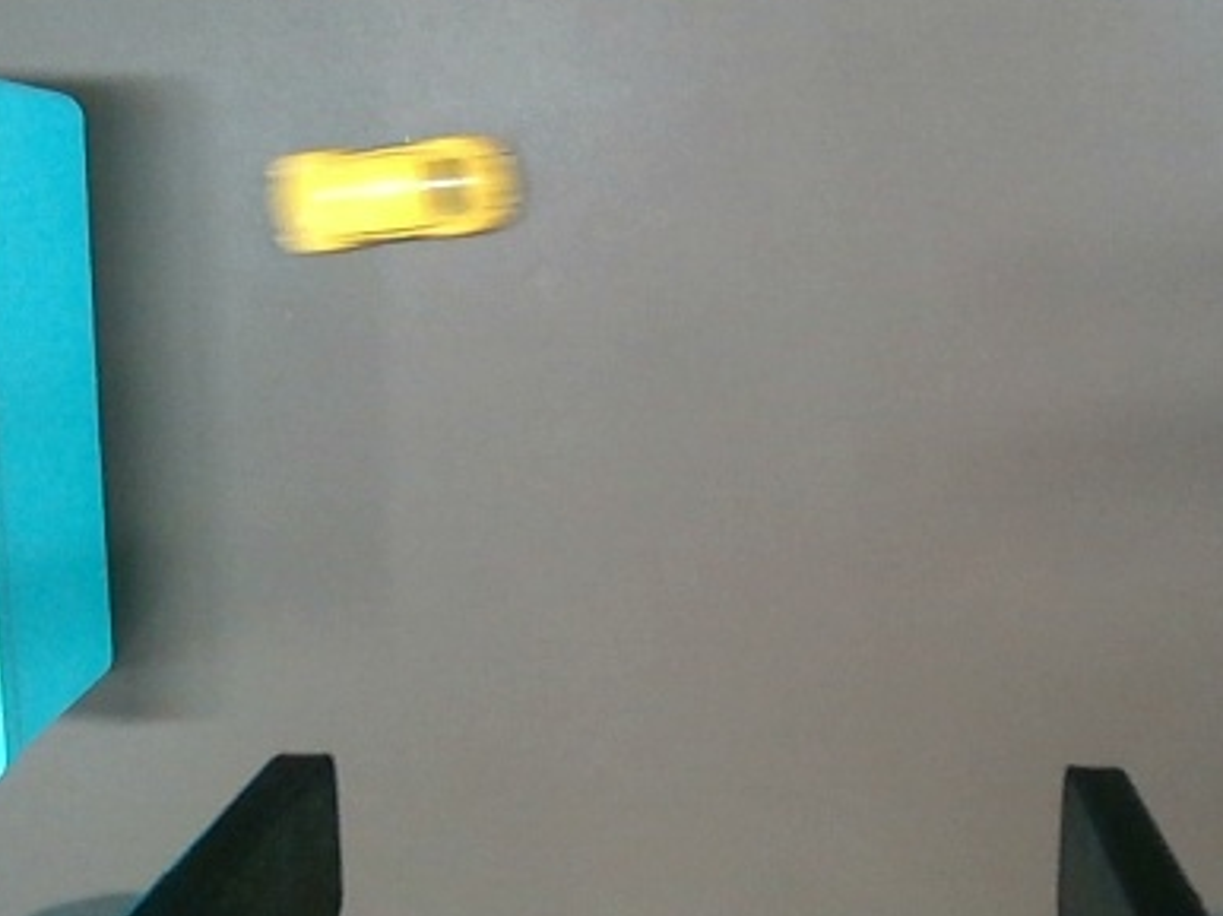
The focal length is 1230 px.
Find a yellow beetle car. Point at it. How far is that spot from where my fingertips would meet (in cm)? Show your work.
Where the fingertips would meet: pixel (702, 836), depth ≈ 16.4 cm
Yellow beetle car: pixel (448, 185), depth ≈ 59.3 cm
Forward = object depth − fingertip depth = 59.3 − 16.4 = 42.9 cm
Right of the fingertips ≈ -15.0 cm
Down from the fingertips ≈ -15.2 cm
Total distance = √(forward² + right² + down²) = √(42.9² + (-15.0)² + (-15.2)²) = 47.9 cm
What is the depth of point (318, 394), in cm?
61.6
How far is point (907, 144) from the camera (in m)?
0.58
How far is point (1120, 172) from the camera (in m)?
0.57
